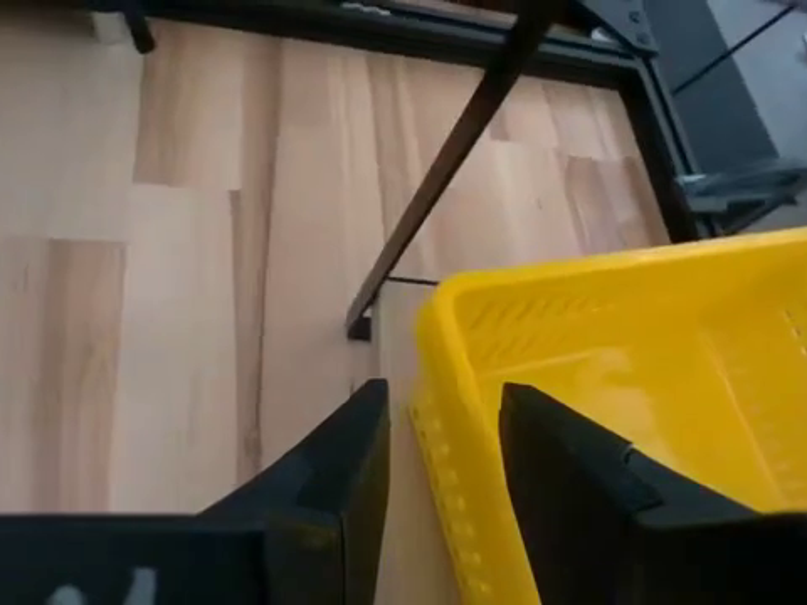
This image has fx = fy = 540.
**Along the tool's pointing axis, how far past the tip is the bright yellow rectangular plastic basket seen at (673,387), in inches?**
3.9

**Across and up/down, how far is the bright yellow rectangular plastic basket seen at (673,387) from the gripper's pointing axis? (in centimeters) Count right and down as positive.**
10.0, 5.3

